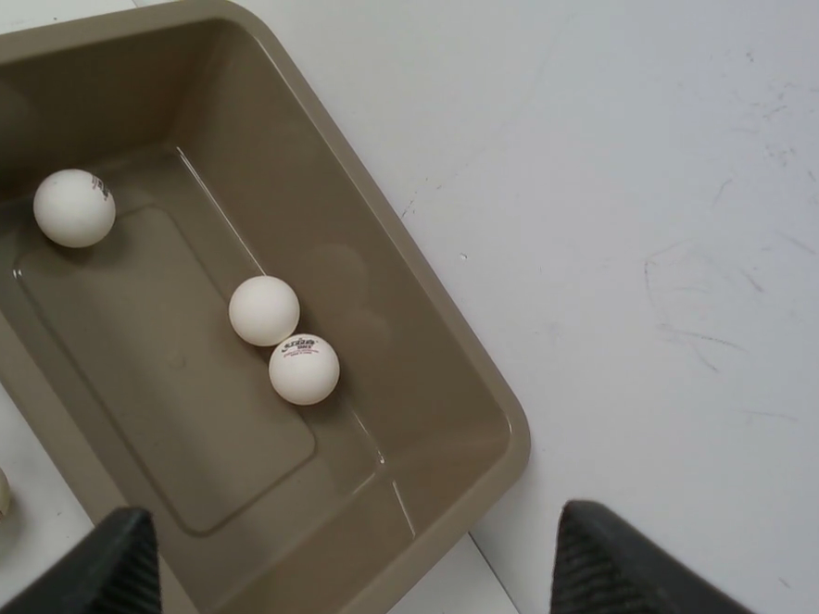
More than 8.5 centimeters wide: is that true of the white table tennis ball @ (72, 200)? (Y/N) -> N.
